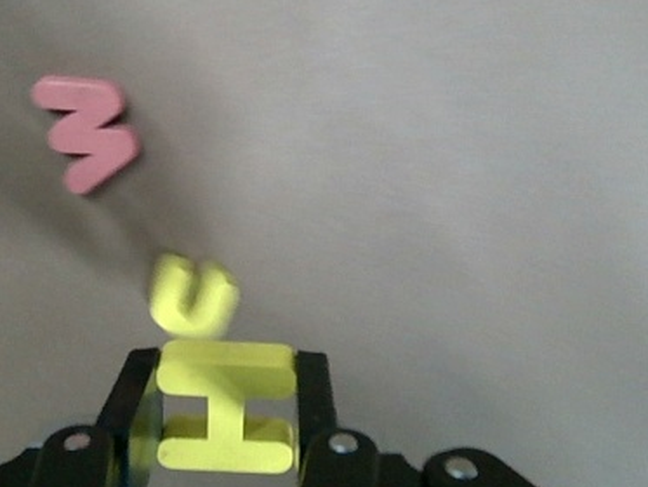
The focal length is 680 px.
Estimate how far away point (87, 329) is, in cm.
22.5
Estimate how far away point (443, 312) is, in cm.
23.8
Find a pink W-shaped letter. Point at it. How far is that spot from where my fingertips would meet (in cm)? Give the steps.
Where the fingertips would meet: at (227, 411), depth ~ 16.4 cm
Pink W-shaped letter: at (87, 101), depth ~ 19.6 cm
Forward = object depth - fingertip depth = 19.6 - 16.4 = 3.2 cm
Right of the fingertips ~ -4.3 cm
Down from the fingertips ~ -7.8 cm
Straight-line distance = sqrt(forward**2 + right**2 + down**2) = sqrt(3.2**2 + (-4.3)**2 + (-7.8)**2) = 9.5 cm
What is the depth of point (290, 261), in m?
0.23
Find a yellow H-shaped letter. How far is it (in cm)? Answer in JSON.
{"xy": [231, 374], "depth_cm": 14.7}
